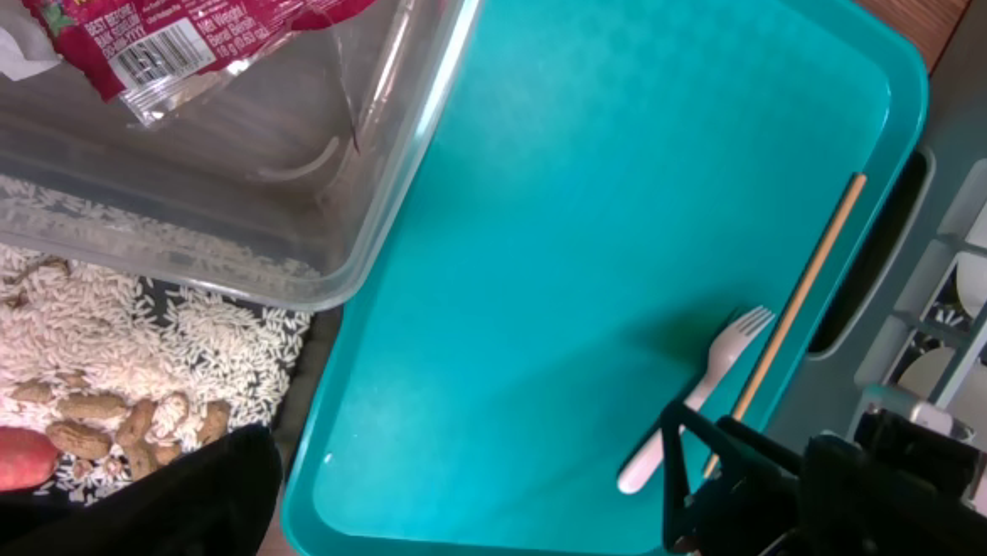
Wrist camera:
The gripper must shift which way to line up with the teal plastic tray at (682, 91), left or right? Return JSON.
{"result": "right"}
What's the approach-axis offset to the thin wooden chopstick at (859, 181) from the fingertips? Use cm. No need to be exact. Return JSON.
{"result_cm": 28}
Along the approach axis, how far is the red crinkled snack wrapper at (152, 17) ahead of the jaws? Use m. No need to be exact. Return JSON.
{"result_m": 0.15}
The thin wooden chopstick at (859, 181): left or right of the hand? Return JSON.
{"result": "right"}
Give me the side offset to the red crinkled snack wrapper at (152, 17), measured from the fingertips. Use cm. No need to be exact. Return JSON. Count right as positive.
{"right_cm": -14}
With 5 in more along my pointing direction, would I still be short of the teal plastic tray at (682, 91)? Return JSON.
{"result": true}
